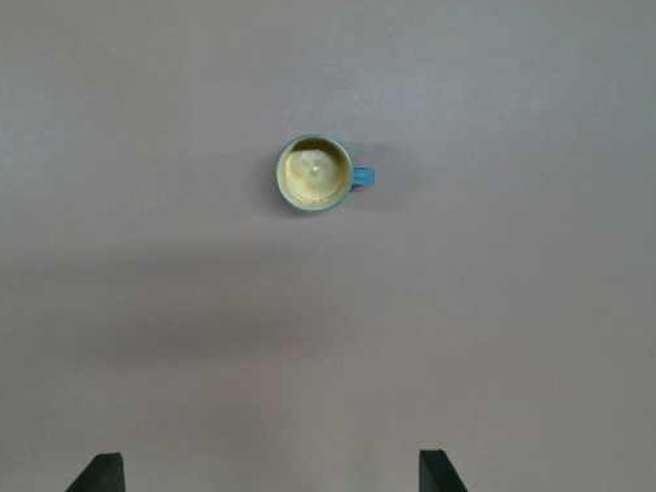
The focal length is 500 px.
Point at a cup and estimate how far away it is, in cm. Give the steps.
Position in the image: (318, 174)
Endpoints: (280, 192), (347, 153)
Apparent size = sqrt((347 - 280)**2 + (192 - 153)**2) = 78 px
Real size ~ 9.1 cm
Depth = focal length * real size / apparent size = 500 * 9.1 / 78 = 58.3 cm
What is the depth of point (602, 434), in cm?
68.9
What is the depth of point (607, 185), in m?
0.61
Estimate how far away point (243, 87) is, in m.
0.60
